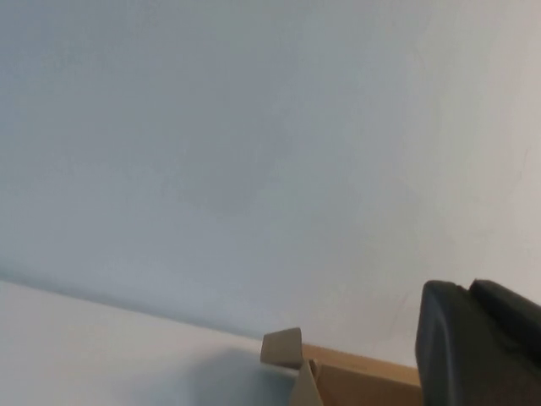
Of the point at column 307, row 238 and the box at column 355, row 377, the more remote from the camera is the point at column 307, row 238.
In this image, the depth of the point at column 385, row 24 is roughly 72.1 cm.
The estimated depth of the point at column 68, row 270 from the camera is 83.0 cm.
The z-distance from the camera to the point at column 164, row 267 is 83.6 cm.
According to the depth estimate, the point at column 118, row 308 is 82.8 cm from the camera.
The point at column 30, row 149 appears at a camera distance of 76.1 cm.
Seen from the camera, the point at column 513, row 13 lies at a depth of 72.0 cm.
